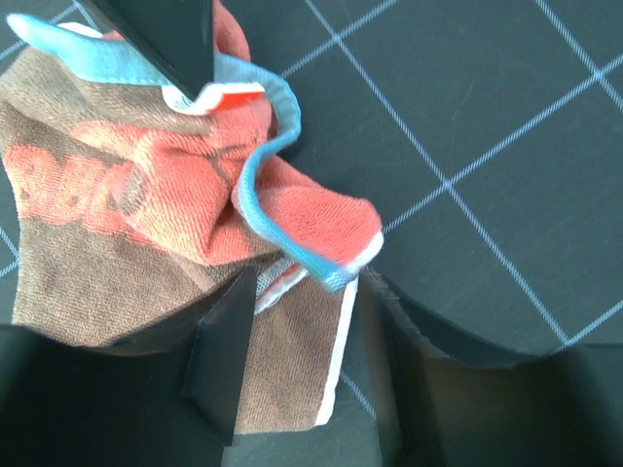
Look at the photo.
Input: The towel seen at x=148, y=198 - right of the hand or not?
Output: no
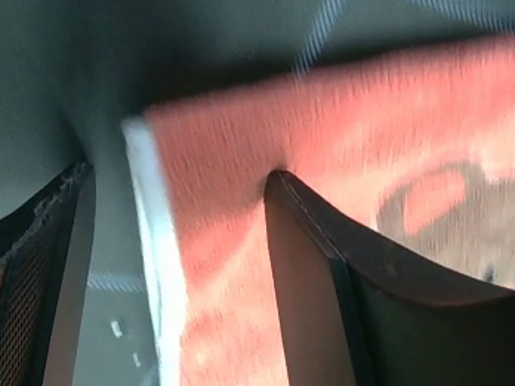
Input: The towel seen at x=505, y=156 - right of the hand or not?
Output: yes
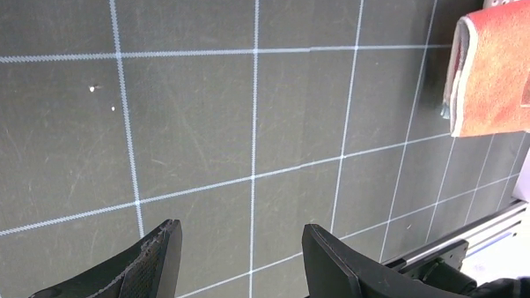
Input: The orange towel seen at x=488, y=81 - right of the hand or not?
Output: yes
